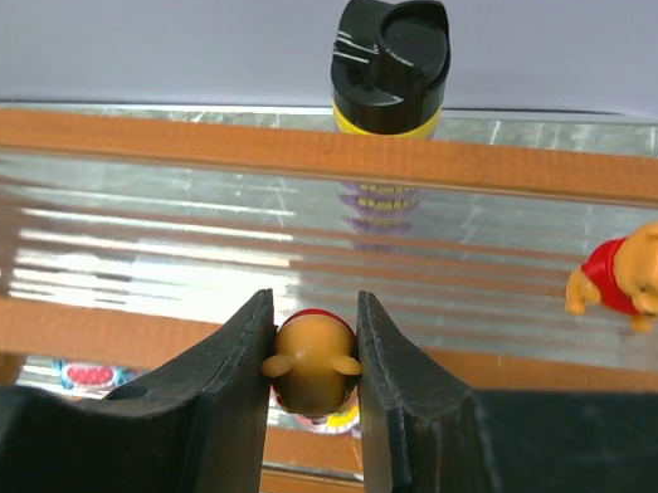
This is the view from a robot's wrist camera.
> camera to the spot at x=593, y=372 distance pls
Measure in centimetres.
Approximately 17.0 cm.
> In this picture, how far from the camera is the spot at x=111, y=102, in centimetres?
Depth: 57.8 cm.
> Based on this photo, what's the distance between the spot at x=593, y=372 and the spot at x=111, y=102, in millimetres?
577 mm
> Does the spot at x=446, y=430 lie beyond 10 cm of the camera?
no
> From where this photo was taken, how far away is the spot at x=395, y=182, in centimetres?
Its depth is about 20.1 cm.
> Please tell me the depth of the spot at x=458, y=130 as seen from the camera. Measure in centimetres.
The camera is 53.0 cm from the spot at x=458, y=130.
